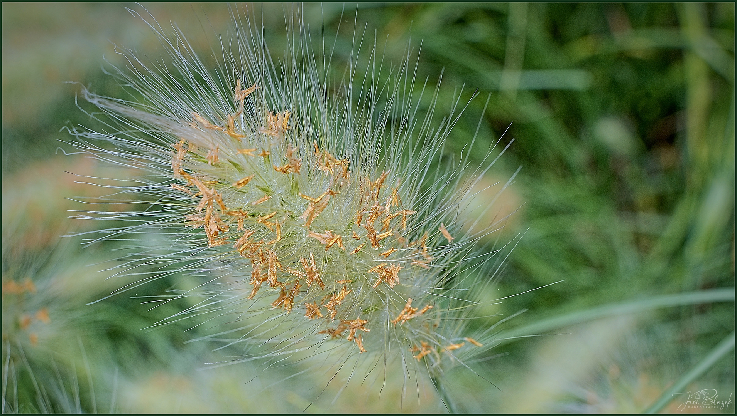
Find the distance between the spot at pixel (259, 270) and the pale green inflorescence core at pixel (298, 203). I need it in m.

around 0.013 m

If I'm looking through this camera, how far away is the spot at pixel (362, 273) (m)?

around 0.109 m

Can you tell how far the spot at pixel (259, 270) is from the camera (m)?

around 0.099 m

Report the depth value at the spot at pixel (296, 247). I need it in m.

around 0.103 m

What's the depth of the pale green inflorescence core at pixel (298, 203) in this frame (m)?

around 0.104 m

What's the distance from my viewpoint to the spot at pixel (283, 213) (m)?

around 0.103 m

